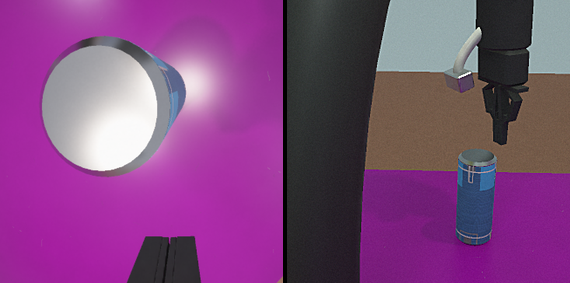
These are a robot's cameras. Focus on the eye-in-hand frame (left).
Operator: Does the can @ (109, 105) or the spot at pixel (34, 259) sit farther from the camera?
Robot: spot at pixel (34, 259)
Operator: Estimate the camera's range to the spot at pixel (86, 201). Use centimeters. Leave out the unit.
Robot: 25.8
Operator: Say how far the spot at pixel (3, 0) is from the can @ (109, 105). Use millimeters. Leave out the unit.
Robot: 244
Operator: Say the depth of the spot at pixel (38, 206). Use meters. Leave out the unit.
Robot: 0.274
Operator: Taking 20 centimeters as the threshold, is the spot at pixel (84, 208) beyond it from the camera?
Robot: Yes
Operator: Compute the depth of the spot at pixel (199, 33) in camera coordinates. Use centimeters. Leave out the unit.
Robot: 20.0
